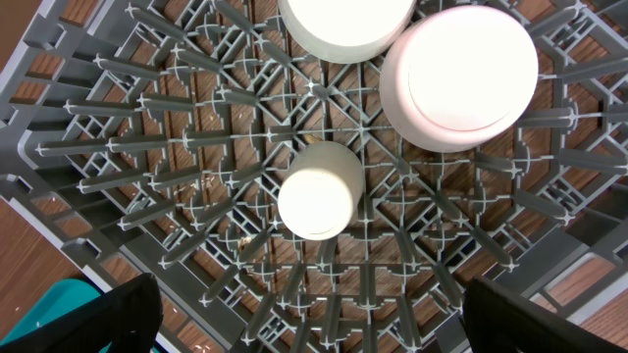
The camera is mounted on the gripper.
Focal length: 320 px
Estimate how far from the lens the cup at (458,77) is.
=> 225 mm
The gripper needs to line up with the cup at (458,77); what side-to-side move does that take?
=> Right 104 mm
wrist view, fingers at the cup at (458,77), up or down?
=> Up
